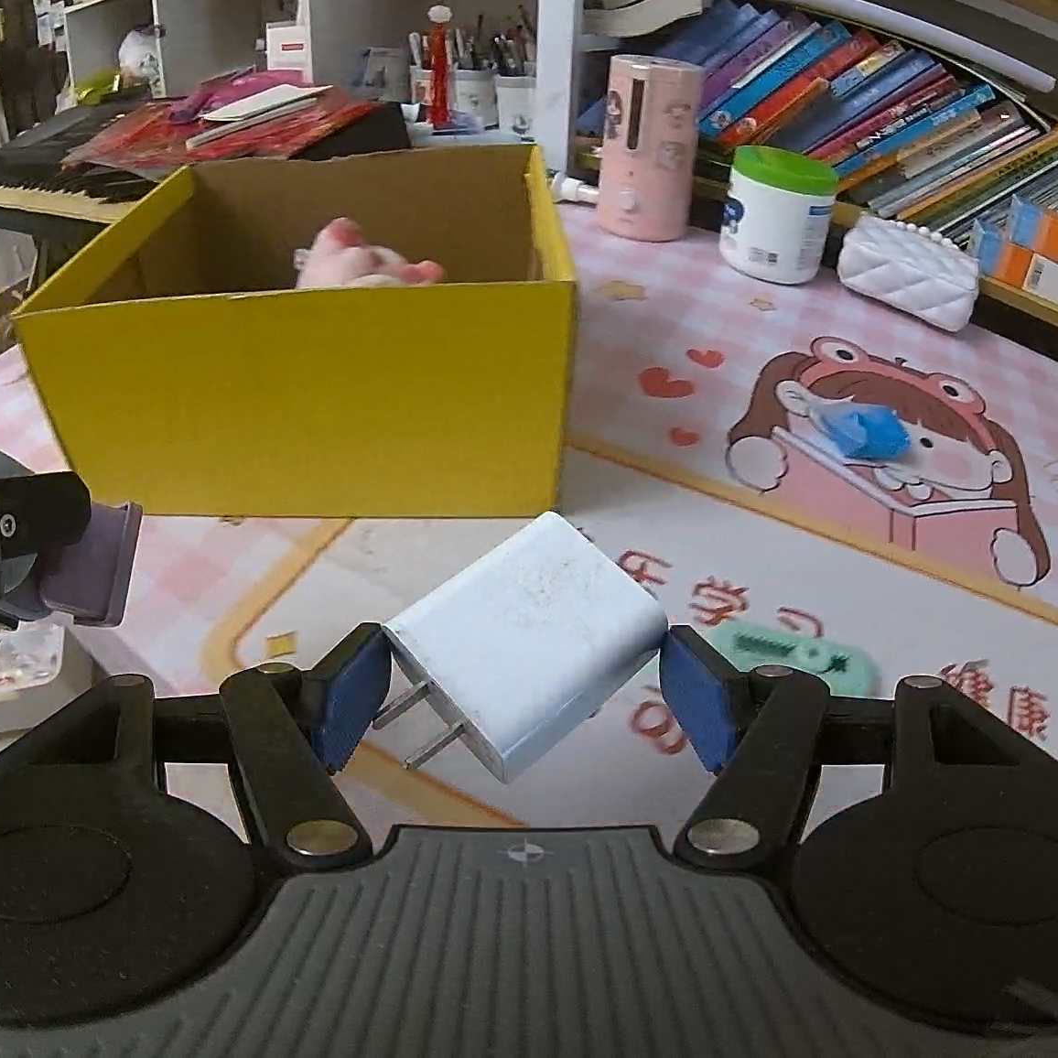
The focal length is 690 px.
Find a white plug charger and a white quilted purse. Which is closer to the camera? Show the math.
White plug charger: at (537, 647), depth ≈ 13.0 cm
White quilted purse: at (908, 272), depth ≈ 46.9 cm
Comparison: 13.0 < 46.9
Closer: white plug charger
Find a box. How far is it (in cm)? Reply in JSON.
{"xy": [299, 409], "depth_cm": 26.4}
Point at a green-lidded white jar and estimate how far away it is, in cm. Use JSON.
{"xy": [780, 212], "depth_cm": 48.2}
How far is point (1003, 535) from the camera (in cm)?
31.1
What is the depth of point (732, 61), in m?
0.575
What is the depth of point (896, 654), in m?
0.257
